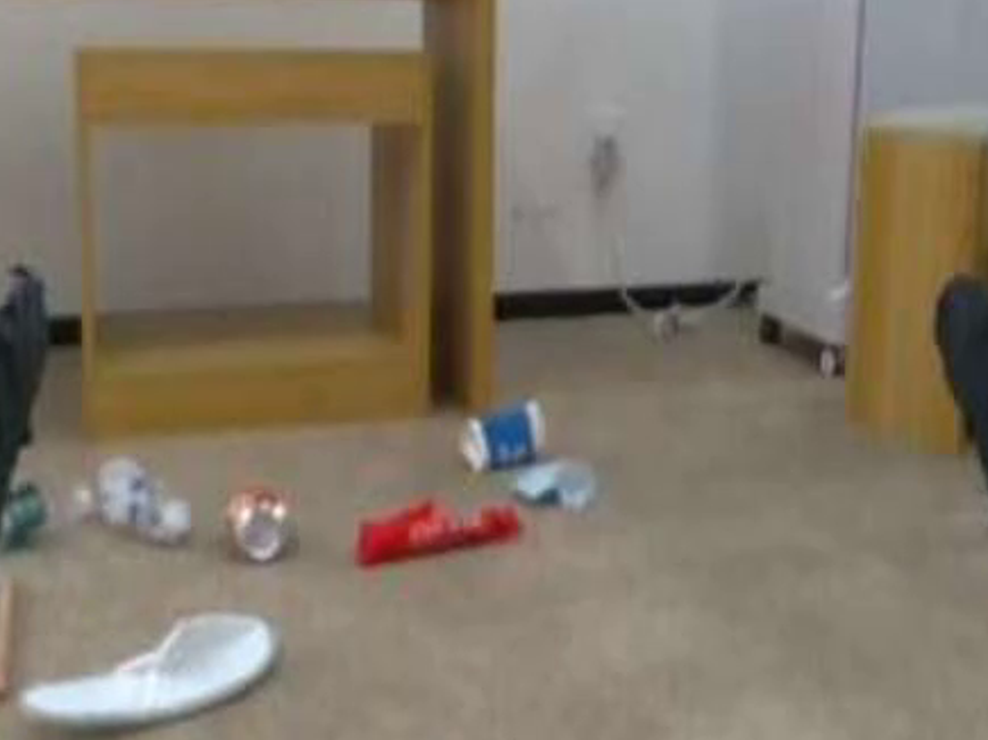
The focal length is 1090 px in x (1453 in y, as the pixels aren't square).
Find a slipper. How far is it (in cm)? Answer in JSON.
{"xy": [207, 659], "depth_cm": 109.8}
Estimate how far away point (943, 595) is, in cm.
131.3
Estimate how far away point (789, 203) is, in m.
2.268
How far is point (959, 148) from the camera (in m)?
1.711
